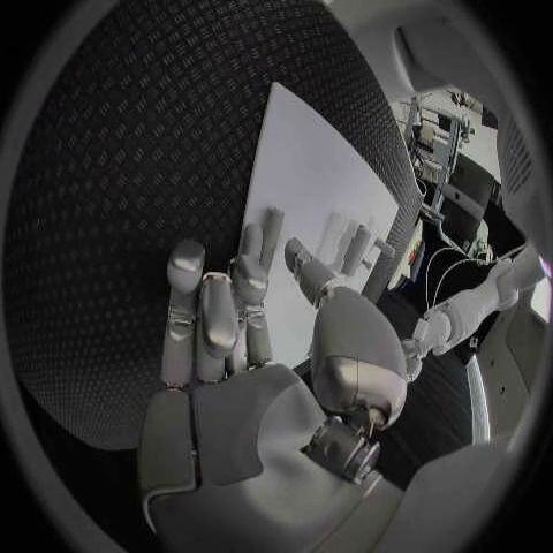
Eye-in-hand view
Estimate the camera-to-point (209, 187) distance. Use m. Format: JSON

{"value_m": 0.098}

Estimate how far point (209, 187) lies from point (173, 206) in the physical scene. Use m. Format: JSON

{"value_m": 0.028}

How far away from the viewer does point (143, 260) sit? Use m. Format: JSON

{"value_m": 0.092}

